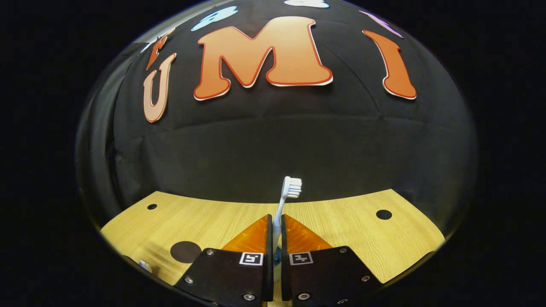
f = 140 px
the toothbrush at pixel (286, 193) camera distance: 125mm.
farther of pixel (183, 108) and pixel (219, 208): Pixel (219, 208).
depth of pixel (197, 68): 275mm.
